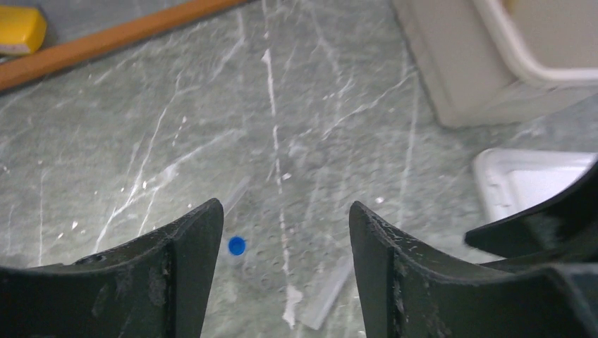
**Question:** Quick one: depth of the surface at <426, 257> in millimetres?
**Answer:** 81mm.

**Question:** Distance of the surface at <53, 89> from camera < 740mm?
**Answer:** Yes.

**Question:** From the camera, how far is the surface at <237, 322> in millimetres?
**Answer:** 275mm.

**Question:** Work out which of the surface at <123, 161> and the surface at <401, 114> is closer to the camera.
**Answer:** The surface at <123, 161>.

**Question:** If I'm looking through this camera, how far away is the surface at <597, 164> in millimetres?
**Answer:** 205mm.

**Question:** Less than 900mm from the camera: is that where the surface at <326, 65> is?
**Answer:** Yes.

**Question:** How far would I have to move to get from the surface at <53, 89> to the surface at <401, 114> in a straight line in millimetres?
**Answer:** 404mm.

